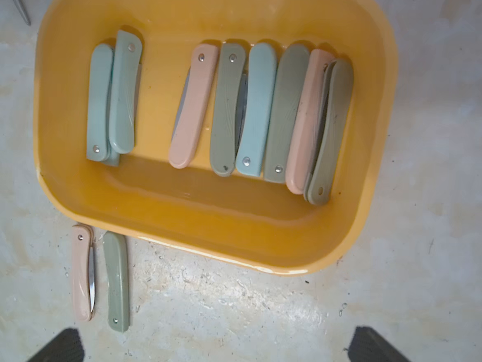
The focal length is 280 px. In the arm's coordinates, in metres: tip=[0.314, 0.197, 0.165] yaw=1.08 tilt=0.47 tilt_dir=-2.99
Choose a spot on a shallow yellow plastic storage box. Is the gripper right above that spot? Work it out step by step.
Shallow yellow plastic storage box: pixel (236, 219)
Spot straight below the gripper: (270, 218)
Error right in the image ≈ -0.027 m
Error up in the image ≈ -0.002 m
Image right, in the arm's axes = (cos(yaw), sin(yaw)) = (cos(1.08), sin(1.08)) = (0.471, 0.882)
Image up, in the arm's axes = (-sin(yaw), cos(yaw)) = (-0.882, 0.471)
Move = error right · image right + error up · image up = -0.027 · (0.471, 0.882) + (-0.002) · (-0.882, 0.471) = (-0.011, -0.025) m
New position = tip + move = (0.314, 0.197) + (-0.011, -0.025) = (0.303, 0.172) m
Length of the move = √((-0.011)² + (-0.025)²) = 0.027 m
Lined up (within 0.02 m)? 0.027 ≥ 0.02, so no
